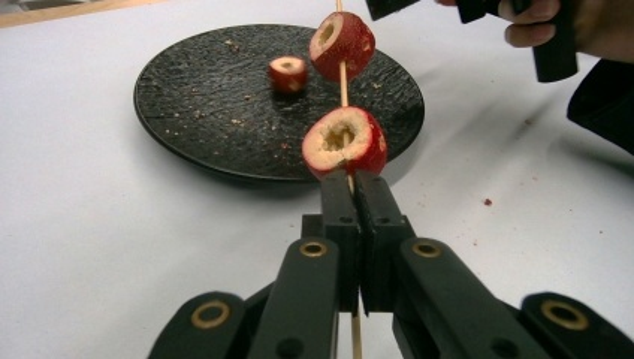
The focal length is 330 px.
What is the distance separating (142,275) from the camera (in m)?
0.153

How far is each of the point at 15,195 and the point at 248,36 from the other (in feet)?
0.698

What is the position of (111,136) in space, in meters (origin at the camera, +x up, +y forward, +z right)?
(0.029, 0.217, -0.139)

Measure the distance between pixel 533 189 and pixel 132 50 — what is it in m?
0.353

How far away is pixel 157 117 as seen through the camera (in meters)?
0.202

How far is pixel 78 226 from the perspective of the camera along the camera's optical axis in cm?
16.8

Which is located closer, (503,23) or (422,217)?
(422,217)

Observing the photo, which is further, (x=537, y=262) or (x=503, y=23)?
(x=503, y=23)

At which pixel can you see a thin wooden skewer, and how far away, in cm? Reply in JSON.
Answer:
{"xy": [343, 78], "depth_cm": 17.9}

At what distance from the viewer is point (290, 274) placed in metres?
0.063

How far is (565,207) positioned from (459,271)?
0.203 meters

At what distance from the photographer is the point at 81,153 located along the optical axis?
0.204 m

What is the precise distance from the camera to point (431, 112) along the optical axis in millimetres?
277

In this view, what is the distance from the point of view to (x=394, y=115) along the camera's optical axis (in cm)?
23.8

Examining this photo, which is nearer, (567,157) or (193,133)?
(193,133)

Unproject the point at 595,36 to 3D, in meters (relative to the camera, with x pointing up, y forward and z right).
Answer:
(0.097, 0.217, 0.188)

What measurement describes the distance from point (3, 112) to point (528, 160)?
0.378 metres

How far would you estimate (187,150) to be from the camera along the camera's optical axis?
18.3 cm
